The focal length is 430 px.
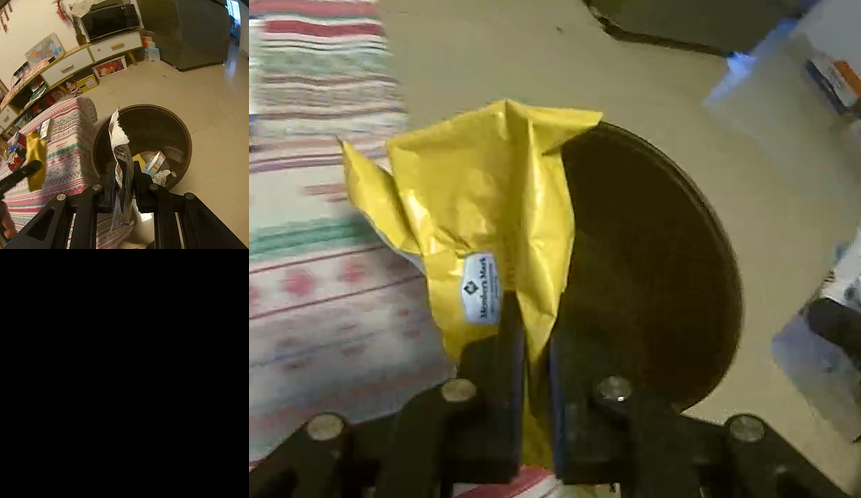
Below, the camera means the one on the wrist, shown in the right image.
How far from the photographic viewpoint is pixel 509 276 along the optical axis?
0.114 m

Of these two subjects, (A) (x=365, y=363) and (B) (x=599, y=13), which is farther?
(B) (x=599, y=13)

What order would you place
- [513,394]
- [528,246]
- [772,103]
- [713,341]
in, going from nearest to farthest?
[513,394]
[528,246]
[713,341]
[772,103]

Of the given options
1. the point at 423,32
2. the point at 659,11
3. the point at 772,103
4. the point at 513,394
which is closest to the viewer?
the point at 513,394

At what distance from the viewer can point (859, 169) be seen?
1848 mm

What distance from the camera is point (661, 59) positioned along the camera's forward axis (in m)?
1.160

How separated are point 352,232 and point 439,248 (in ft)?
0.358

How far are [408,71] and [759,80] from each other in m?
1.484

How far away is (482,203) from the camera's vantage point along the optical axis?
0.115 meters

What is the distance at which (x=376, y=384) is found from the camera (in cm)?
17.4

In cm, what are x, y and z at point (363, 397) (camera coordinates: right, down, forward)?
(-8.2, 6.7, 16.8)

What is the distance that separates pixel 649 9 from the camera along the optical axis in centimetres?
100.1

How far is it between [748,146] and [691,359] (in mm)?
1001

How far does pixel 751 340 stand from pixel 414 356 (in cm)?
77.1

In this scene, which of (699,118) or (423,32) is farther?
(699,118)

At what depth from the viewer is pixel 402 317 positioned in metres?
0.195

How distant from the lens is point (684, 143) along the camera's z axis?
0.987 m

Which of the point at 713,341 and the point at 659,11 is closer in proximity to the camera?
the point at 713,341

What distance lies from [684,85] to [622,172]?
2.883ft

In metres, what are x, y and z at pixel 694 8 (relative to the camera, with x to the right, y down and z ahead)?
(0.421, -0.690, 1.065)

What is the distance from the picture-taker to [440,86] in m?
0.687

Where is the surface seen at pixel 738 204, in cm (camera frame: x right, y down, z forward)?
(45.4, -10.1, 98.9)

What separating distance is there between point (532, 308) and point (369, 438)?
0.051 metres
